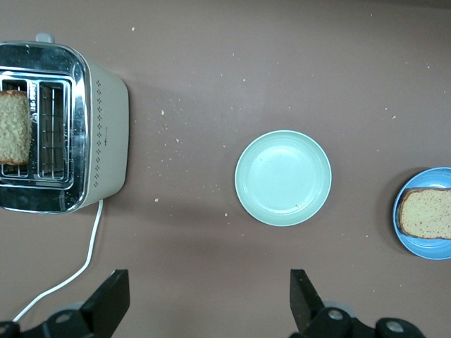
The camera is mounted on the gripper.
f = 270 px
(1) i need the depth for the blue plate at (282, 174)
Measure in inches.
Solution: about 22.5 inches
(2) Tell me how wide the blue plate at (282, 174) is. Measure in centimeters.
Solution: about 19.8 centimeters
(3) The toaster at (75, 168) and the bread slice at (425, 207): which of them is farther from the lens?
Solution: the bread slice
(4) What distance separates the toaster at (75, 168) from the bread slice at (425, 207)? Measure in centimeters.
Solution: about 66.2 centimeters
